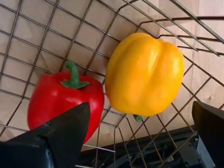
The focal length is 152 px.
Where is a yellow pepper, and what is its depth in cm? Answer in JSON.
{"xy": [144, 73], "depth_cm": 13.3}
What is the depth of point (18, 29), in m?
0.16
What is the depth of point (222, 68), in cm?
22.5
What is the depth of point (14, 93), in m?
0.20
